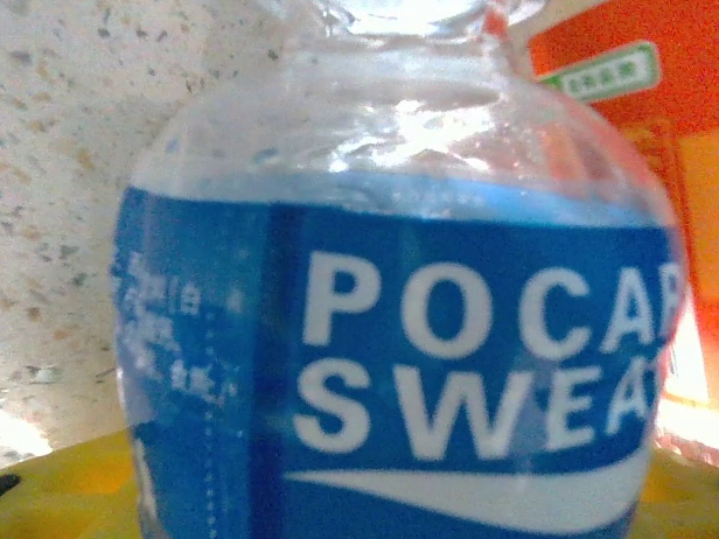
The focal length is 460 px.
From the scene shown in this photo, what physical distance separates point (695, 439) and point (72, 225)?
0.124 metres

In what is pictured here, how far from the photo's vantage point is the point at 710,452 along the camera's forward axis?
8.9 cm

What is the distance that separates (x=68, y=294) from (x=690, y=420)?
0.119 meters

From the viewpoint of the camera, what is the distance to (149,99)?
0.258 feet

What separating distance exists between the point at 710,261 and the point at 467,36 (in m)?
0.059

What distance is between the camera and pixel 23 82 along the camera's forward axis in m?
0.071

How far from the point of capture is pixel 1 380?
0.079 meters

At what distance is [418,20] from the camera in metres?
0.085

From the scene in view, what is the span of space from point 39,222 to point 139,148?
0.068 ft

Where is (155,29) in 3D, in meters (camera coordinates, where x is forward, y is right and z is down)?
(0.077, -0.035, -0.041)

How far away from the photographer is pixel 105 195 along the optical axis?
0.079 m

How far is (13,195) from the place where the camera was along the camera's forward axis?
0.074 meters

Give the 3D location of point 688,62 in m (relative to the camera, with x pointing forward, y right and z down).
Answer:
(0.065, 0.048, -0.030)

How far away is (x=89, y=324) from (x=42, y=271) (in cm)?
1.2

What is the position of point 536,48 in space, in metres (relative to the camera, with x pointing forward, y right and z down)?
(0.084, 0.033, -0.041)

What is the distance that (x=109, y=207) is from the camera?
0.080 m

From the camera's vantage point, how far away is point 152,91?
0.257 feet
